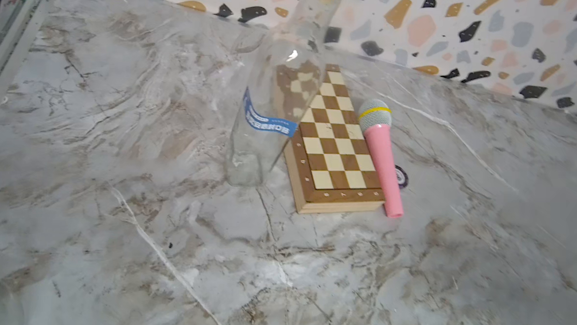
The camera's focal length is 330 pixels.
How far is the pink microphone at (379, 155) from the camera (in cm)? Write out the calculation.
Actual span: about 16.8 cm
Edge pixels: (372, 99), (387, 216)
Apparent span = sqrt((387 - 372)^2 + (216 - 99)^2) = 118 px
Depth = focal length * actual span / apparent span = 330 * 16.8 / 118 = 47.0 cm
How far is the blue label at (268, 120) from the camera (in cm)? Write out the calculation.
Actual span: about 5.7 cm
Edge pixels: (243, 103), (290, 136)
Apparent span = sqrt((290 - 243)^2 + (136 - 103)^2) = 57 px
Depth = focal length * actual span / apparent span = 330 * 5.7 / 57 = 33.0 cm
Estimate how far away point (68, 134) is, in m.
0.405
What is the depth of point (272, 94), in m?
0.292
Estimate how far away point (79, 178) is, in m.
0.383
